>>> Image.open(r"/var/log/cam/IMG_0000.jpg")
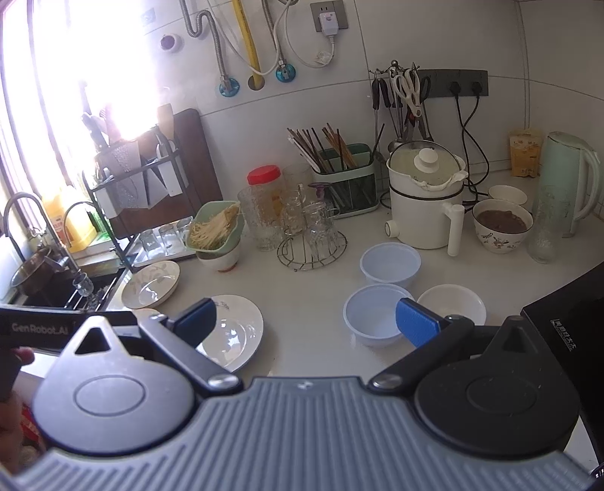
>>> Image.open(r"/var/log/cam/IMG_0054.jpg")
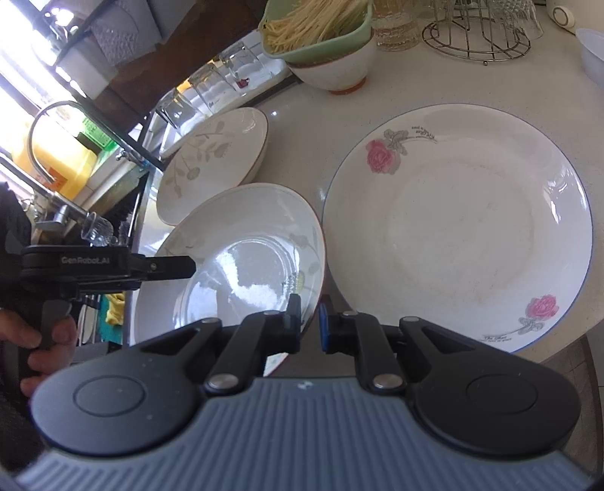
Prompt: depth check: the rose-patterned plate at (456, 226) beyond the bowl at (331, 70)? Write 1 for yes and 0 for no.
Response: 0

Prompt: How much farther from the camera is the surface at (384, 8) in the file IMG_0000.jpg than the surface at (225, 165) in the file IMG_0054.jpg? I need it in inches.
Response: 8.3 inches

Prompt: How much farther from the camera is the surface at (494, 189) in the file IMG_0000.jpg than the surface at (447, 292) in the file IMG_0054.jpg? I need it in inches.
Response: 17.9 inches

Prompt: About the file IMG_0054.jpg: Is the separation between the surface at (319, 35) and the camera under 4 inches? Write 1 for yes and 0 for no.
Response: 0

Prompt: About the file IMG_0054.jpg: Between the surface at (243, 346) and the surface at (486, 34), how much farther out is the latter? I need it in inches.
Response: 7.7 inches

